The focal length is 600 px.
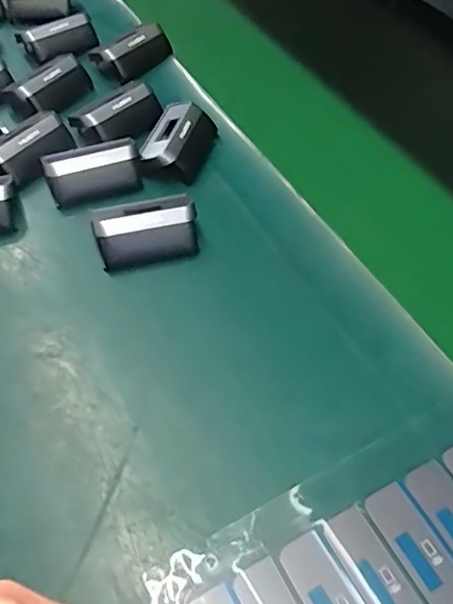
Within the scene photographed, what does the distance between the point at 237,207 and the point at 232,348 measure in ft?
0.40

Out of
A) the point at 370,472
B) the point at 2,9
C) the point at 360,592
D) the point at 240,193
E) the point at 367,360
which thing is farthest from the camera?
the point at 2,9

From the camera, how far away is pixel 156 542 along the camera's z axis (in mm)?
313

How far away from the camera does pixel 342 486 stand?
335 mm

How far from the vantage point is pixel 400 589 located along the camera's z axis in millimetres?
307

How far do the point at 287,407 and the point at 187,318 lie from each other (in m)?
0.09

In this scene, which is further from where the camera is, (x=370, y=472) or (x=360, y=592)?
(x=370, y=472)

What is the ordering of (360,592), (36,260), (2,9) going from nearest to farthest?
(360,592), (36,260), (2,9)

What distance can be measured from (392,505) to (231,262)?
17.9 centimetres

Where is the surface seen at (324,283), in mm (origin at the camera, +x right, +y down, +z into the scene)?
(66, -14, 411)

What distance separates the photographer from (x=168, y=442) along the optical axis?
1.126ft

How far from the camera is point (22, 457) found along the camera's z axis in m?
0.33

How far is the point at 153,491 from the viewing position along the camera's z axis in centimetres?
32.7

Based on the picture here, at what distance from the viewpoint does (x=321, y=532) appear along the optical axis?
0.32 m

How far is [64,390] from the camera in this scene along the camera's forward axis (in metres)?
0.36

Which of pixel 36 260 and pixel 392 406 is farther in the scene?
pixel 36 260

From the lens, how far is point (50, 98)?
0.52 meters

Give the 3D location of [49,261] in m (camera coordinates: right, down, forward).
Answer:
(-0.127, -0.029, 0.421)

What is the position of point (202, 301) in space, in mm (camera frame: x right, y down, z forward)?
(-16, -1, 399)

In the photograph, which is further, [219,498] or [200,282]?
[200,282]

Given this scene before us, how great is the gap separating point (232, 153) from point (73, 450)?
0.27 meters

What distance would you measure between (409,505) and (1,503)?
0.21m

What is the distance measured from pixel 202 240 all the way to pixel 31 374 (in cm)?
14.7
